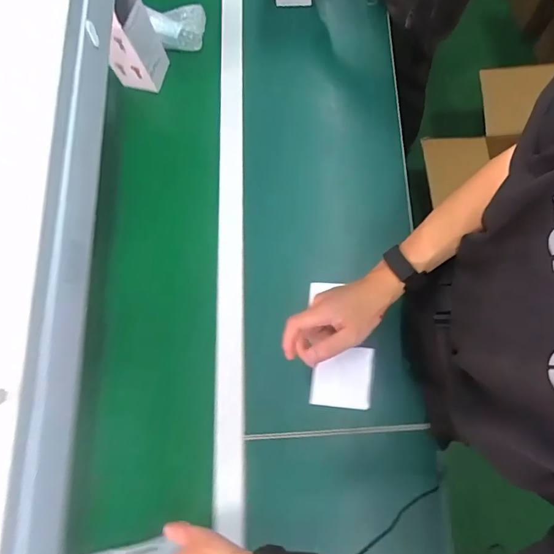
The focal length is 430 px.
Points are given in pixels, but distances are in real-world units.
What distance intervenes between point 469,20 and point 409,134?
0.64 meters

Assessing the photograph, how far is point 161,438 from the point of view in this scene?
29.98 inches

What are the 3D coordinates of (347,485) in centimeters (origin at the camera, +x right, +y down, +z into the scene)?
(12.1, 33.7, 71.7)

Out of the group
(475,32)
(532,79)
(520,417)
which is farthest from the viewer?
(475,32)

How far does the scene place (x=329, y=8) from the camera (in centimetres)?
84.5

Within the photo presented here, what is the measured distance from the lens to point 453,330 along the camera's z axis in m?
0.47

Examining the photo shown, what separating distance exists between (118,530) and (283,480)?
0.25 metres

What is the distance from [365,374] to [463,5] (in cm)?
83.5

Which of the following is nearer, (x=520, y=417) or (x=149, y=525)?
(x=520, y=417)

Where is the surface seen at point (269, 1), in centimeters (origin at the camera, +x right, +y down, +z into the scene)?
(-1.0, -54.7, 82.1)

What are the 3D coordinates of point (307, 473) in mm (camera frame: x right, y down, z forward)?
(57, 320, 731)

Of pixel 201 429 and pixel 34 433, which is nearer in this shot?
pixel 34 433

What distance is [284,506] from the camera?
0.70m

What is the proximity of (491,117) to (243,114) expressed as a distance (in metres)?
0.80

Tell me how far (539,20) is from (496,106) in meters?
0.70

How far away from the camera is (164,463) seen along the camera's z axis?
75.2 cm

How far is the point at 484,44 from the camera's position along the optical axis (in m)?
1.60

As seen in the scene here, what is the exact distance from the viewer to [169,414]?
0.78 metres

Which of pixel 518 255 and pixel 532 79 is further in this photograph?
pixel 532 79

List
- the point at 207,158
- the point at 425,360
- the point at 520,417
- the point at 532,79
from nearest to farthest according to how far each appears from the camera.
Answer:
the point at 520,417 < the point at 425,360 < the point at 207,158 < the point at 532,79

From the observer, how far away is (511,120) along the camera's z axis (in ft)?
3.92

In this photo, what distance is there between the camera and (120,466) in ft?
2.40

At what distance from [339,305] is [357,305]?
0.85 inches
